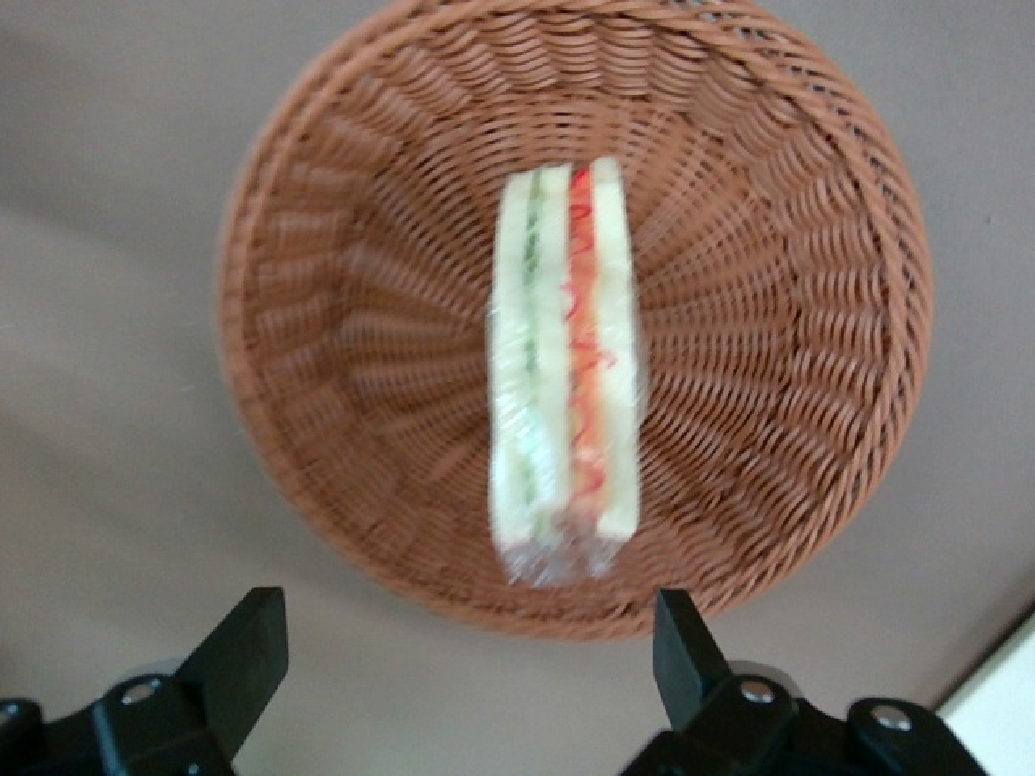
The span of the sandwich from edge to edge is 5.2 centimetres.
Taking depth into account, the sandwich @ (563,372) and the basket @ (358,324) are 13.6 centimetres apart.
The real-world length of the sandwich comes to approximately 16.0 centimetres.
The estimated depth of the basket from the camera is 30.9 centimetres.
